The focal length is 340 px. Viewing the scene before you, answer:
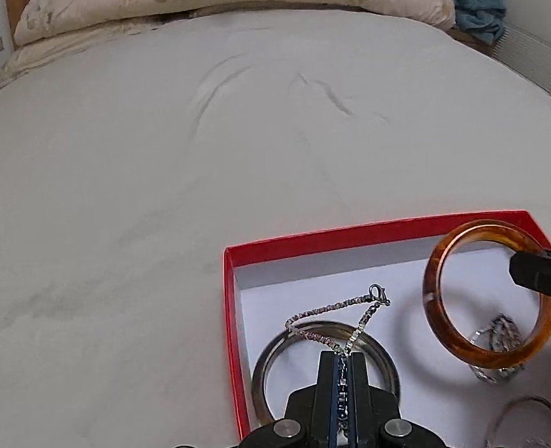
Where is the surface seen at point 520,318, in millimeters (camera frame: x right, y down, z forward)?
(156, 57, 167)

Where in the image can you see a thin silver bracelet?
[535,432]

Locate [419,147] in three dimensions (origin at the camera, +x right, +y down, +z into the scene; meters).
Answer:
(0.144, -0.083, 0.318)

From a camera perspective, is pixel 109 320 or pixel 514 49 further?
pixel 514 49

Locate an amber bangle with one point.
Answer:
(435, 275)

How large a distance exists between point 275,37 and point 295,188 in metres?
0.550

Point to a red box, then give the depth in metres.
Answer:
(229, 317), 0.157 metres

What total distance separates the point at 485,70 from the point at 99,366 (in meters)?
0.815

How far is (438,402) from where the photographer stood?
141 millimetres

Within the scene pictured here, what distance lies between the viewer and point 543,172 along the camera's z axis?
29.7 cm

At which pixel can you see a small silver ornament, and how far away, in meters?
[497, 339], 0.153 meters

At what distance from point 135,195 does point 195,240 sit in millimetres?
91

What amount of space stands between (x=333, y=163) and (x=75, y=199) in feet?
0.825

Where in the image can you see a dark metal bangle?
[264, 372]

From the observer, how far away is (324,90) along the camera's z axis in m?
0.426

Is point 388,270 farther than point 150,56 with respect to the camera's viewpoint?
No

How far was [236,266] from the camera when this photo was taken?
18.7 centimetres

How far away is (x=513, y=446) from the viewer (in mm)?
114

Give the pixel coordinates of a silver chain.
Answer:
[334,311]

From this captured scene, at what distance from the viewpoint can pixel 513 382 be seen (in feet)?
0.457

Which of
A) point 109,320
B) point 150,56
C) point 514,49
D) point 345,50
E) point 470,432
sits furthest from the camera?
point 514,49

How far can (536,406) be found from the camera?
125 millimetres

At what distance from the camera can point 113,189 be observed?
0.962 ft
